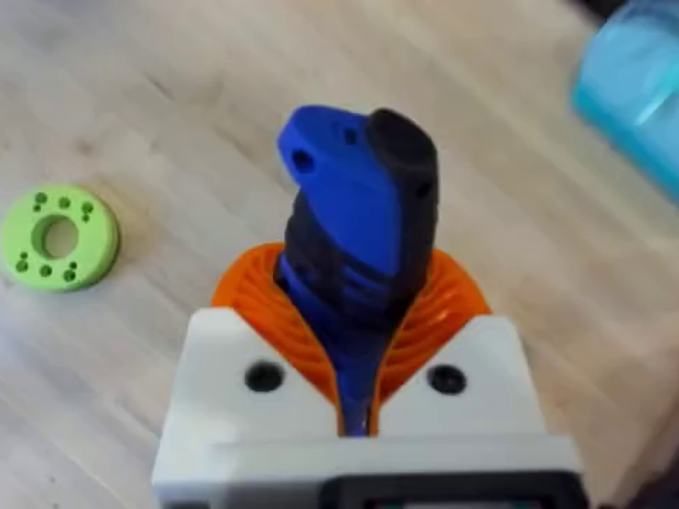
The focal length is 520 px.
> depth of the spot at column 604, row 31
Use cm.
45.3 cm.
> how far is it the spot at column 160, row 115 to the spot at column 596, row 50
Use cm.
39.6 cm.
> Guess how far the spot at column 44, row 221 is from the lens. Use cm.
43.1 cm.
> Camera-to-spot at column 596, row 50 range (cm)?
46.2 cm.
